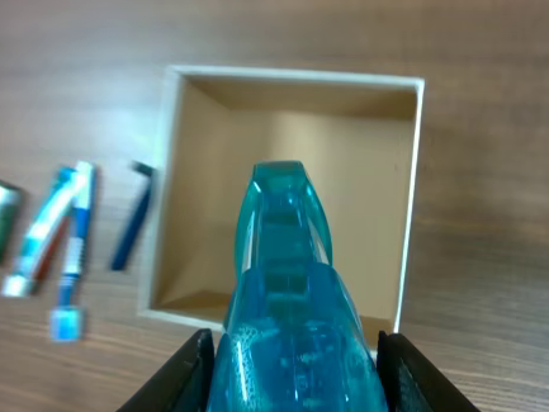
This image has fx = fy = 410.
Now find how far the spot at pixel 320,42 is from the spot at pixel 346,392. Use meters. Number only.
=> 0.370
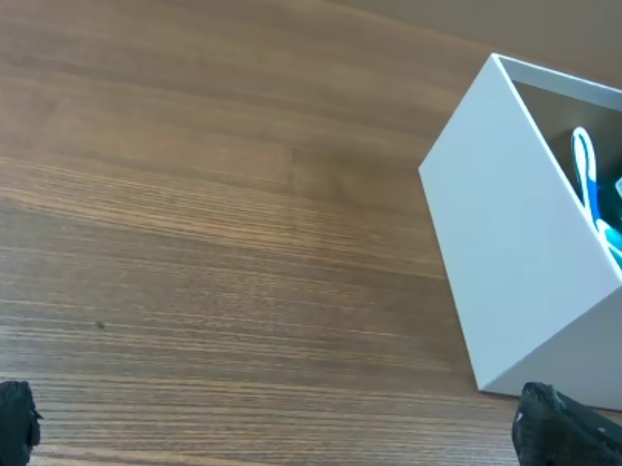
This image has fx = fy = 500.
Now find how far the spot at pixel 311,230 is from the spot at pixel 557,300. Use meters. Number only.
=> 0.142
